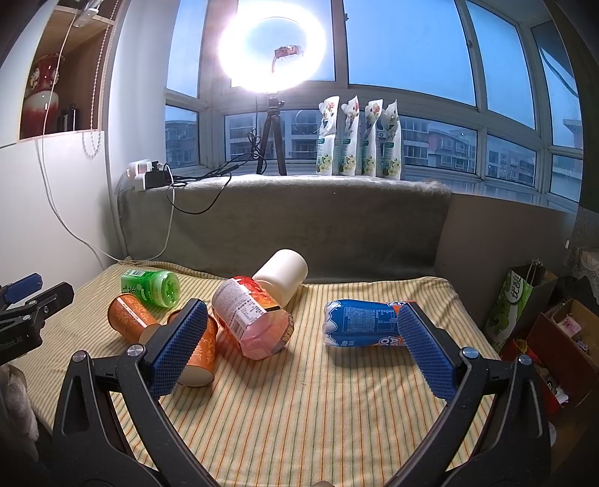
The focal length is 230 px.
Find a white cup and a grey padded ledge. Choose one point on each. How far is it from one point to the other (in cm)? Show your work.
White cup: at (283, 273), depth ≈ 36.5 cm
Grey padded ledge: at (284, 221), depth ≈ 47.1 cm
Gap in the image plane ≈ 9.0 cm
Depth gap = 47.1 − 36.5 = 10.6 cm
Straight-line distance = √(gap in the image plane² + depth gap²) = √(9.0² + 10.6²) = 13.9 cm
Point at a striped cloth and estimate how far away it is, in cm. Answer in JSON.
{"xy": [299, 412], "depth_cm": 19.4}
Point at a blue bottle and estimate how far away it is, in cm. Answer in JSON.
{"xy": [365, 328], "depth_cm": 25.8}
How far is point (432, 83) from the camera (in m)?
0.95
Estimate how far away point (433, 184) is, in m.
0.44
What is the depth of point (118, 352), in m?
0.23
